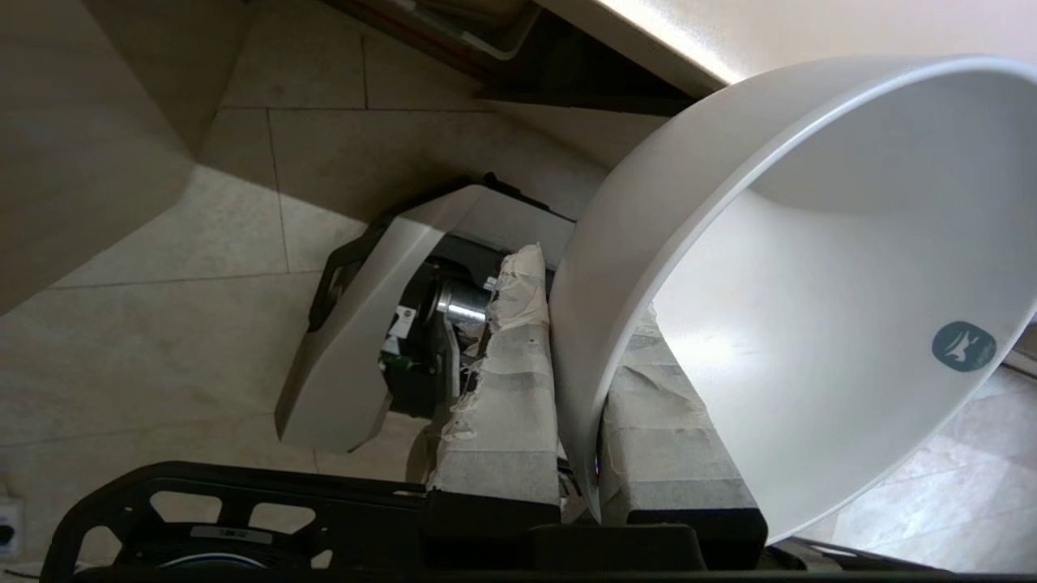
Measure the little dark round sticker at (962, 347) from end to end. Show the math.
Actual size: about 1.1 cm
Edge pixels: (951, 367), (976, 325)
Apparent size = sqrt((976 - 951)^2 + (367 - 325)^2) = 49 px
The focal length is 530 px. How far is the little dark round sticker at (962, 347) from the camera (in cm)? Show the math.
Distance = focal length * actual size / apparent size = 530 * 1.1 / 49 = 11.9 cm
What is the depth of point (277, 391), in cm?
119.0
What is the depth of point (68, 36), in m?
0.395
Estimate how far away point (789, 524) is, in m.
0.133
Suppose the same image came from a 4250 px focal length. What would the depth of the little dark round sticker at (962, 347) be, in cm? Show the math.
Distance = focal length * actual size / apparent size = 4250 * 1.1 / 49 = 95.4 cm
